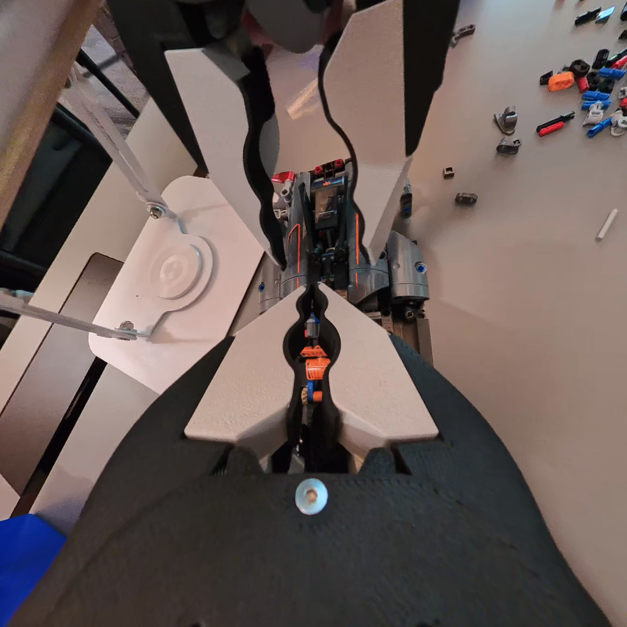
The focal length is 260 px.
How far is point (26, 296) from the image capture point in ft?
4.30

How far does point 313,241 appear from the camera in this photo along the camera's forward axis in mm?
175

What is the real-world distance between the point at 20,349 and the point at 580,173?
1.939 ft

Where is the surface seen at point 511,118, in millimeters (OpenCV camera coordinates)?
(160, -158, 213)

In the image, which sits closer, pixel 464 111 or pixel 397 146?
pixel 397 146

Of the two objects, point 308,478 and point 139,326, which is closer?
point 308,478

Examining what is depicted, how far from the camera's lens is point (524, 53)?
0.23m

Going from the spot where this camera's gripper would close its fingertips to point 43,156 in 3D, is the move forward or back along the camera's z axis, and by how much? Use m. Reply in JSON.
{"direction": "forward", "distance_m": 0.645}

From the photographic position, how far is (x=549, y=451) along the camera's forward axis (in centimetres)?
16.0

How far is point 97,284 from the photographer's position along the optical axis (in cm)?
31.5

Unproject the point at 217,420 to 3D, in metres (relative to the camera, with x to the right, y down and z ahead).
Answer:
(-0.024, 0.027, 0.067)

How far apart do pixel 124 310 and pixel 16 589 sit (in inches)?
8.63

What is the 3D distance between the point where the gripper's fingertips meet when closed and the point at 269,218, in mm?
44

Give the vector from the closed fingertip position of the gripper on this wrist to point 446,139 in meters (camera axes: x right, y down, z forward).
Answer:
(0.118, -0.139, 0.082)

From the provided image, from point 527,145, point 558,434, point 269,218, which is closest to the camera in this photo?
point 269,218

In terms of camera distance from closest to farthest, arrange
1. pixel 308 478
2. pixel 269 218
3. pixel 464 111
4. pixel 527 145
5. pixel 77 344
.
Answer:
1. pixel 308 478
2. pixel 269 218
3. pixel 527 145
4. pixel 464 111
5. pixel 77 344

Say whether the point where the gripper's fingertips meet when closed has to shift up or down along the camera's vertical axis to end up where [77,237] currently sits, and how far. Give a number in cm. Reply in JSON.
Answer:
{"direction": "up", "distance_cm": 8.6}

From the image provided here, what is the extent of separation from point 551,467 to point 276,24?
25.7 centimetres

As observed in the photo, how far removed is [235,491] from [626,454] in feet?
0.73

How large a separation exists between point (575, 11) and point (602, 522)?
1.296 feet

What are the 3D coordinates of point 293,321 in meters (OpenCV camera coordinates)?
(-0.008, 0.003, 0.102)

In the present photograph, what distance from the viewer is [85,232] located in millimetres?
350

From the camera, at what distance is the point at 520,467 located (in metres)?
0.16

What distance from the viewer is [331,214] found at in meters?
0.17

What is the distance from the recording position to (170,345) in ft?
0.84

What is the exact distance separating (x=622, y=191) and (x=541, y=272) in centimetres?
7.9

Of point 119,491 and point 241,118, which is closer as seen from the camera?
point 119,491
